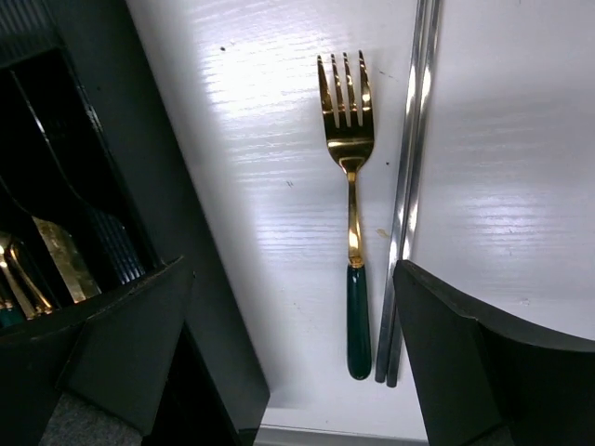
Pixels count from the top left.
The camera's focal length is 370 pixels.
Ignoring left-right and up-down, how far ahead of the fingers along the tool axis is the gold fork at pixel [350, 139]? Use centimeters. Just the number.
6.3
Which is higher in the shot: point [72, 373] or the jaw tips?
The jaw tips
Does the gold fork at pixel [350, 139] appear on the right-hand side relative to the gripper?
Yes
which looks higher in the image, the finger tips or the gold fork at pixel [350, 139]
The gold fork at pixel [350, 139]
